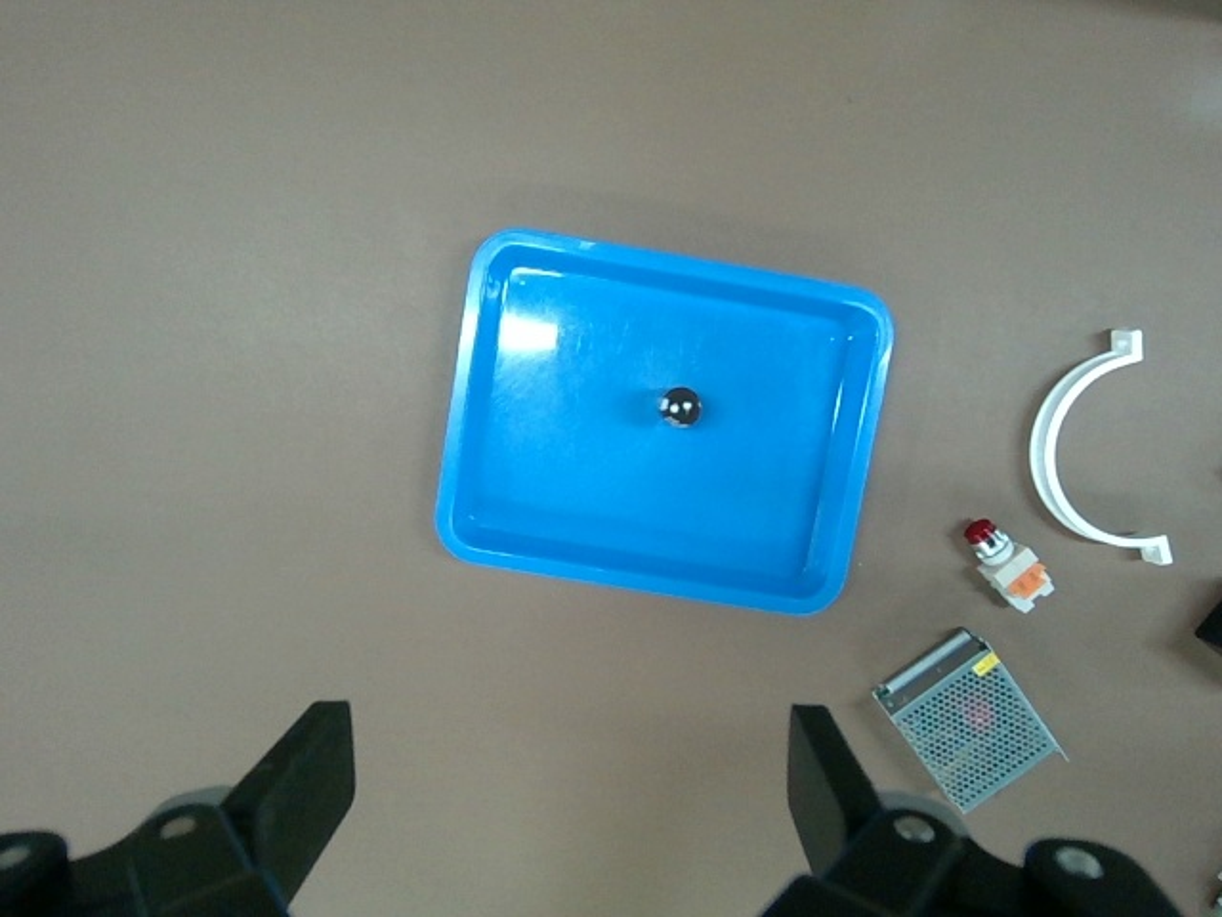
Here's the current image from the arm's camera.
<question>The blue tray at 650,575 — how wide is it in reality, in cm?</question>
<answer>33.3cm</answer>
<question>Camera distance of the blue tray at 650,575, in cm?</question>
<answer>59.6cm</answer>
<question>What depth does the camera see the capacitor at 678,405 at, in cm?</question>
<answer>55.6cm</answer>
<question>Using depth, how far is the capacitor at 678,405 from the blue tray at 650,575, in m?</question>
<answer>0.141m</answer>
